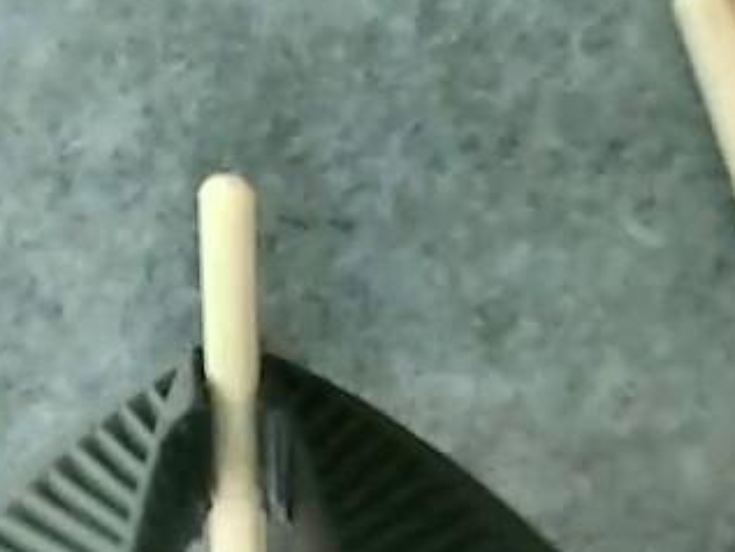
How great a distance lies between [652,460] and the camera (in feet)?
0.447

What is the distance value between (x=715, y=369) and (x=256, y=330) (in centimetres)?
5.6

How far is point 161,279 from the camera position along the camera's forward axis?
120 mm

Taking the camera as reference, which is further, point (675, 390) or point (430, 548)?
point (675, 390)

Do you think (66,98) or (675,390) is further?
(675,390)

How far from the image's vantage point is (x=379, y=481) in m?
0.107

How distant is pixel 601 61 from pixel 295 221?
0.038 m

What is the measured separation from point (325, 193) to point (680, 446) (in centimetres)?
5.6

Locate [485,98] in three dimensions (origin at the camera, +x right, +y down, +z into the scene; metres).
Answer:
(0.013, -0.019, 0.115)

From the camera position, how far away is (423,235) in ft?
0.396

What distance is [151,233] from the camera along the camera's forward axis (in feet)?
0.385

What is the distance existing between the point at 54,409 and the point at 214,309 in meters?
0.025

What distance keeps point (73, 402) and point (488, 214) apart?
0.178 feet

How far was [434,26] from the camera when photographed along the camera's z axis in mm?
111

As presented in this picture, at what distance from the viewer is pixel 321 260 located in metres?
0.121

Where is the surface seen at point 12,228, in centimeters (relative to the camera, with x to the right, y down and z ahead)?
(-4.0, -0.5, 11.5)

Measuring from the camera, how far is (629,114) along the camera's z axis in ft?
0.383

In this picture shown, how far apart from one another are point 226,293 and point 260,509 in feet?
0.085

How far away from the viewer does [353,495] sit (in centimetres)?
10.5

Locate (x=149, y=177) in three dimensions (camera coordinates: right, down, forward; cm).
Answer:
(-2.4, -1.1, 11.5)

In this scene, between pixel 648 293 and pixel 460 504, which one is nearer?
pixel 460 504
